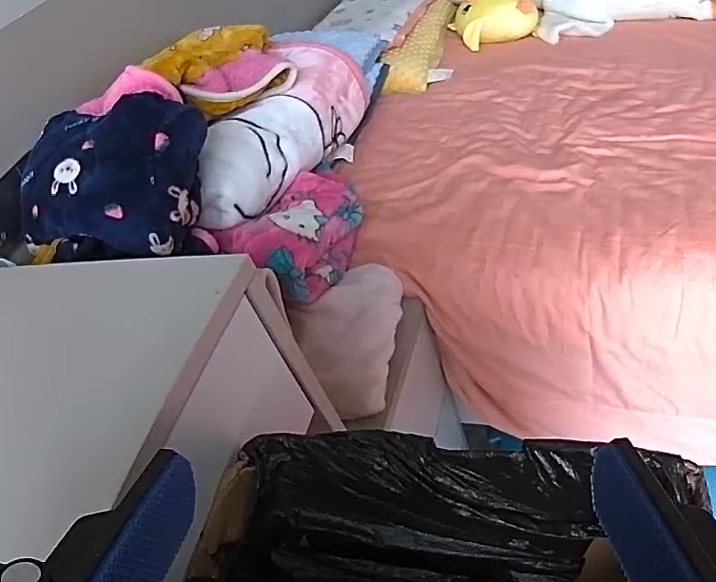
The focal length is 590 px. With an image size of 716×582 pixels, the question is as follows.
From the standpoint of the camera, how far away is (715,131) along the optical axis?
2.667 ft

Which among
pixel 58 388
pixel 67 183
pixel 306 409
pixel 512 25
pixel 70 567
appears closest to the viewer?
pixel 70 567

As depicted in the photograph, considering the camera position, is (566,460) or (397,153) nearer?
(566,460)

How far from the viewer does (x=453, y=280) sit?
77.5 cm

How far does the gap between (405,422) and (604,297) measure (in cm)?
30.3

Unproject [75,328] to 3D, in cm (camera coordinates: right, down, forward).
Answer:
(-22.3, 2.9, 42.1)

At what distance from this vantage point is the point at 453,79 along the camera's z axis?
1173mm

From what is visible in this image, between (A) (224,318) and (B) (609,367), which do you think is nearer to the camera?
(A) (224,318)

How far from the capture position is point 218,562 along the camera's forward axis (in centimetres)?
36.8

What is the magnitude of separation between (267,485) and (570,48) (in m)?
1.136

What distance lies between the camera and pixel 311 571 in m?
0.426

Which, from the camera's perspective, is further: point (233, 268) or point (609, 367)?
point (609, 367)

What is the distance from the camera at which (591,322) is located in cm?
72.0

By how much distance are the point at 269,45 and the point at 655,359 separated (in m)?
0.837

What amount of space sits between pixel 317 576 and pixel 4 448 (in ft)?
0.851

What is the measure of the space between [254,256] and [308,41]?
562mm

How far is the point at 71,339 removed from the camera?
0.414 meters

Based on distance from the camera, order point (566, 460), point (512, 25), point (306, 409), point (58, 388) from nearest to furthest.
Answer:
point (566, 460) < point (58, 388) < point (306, 409) < point (512, 25)

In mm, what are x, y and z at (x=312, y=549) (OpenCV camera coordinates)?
(-39, 206, 435)

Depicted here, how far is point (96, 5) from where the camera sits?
816mm

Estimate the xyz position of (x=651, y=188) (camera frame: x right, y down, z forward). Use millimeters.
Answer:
(426, -151, 766)

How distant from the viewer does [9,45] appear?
0.672 metres

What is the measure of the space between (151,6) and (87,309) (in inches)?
29.61
